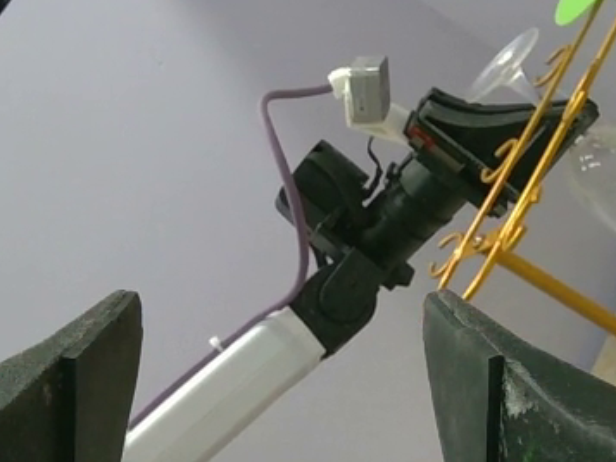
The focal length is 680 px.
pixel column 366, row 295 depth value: 21.1 inches
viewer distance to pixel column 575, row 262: 37.1 inches
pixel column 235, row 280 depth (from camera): 34.8 inches
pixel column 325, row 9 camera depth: 38.1 inches
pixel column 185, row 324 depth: 34.1 inches
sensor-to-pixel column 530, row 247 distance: 37.0 inches
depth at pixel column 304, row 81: 37.2 inches
